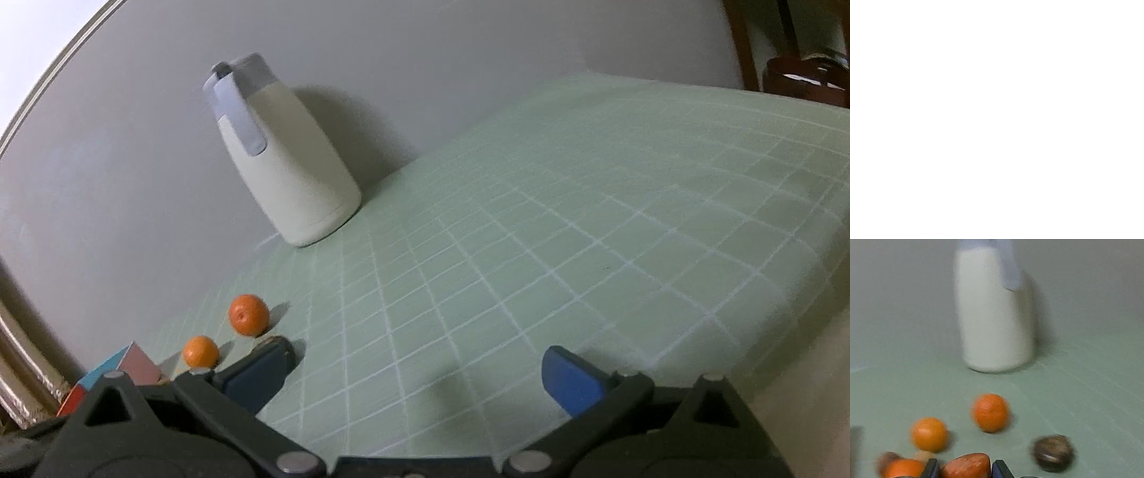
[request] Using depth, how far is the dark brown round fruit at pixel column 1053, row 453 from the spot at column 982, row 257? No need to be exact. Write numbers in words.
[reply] Thirty-one centimetres.
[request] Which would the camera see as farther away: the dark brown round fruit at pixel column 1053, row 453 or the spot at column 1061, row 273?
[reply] The spot at column 1061, row 273.
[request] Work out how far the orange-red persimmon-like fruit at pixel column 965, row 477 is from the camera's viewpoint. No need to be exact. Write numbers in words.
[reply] Fifteen centimetres.
